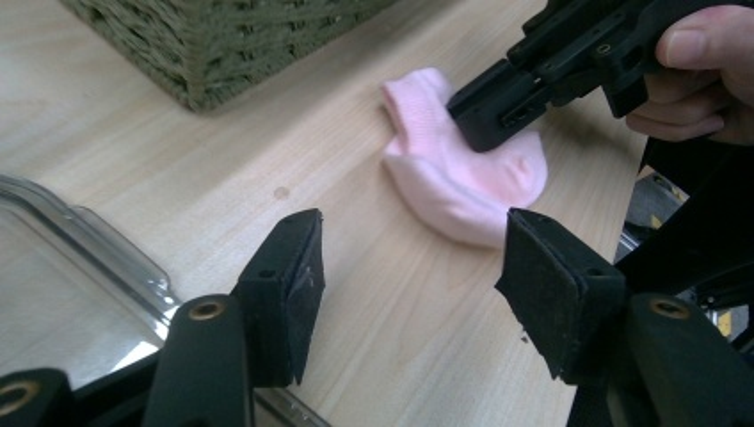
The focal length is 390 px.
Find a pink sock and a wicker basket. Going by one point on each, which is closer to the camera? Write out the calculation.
Pink sock: at (461, 185), depth: about 17.9 cm
Wicker basket: at (208, 47), depth: about 14.0 cm
Depths: 14.0 < 17.9
Closer: wicker basket
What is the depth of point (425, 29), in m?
0.251
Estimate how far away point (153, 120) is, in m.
0.156
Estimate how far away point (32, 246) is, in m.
0.120
